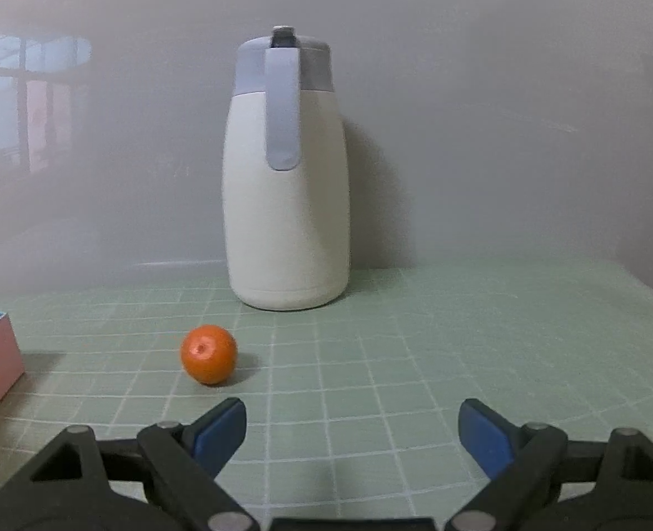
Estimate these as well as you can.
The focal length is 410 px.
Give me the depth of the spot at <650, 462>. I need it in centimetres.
It's about 6.0 centimetres away.
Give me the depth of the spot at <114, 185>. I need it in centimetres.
It's about 45.9 centimetres away.
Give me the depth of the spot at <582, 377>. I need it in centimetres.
It's about 26.2 centimetres away.
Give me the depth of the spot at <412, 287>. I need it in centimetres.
It's about 44.5 centimetres away.
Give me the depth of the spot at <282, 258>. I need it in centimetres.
It's about 37.1 centimetres away.
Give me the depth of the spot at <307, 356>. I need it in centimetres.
It's about 31.3 centimetres away.
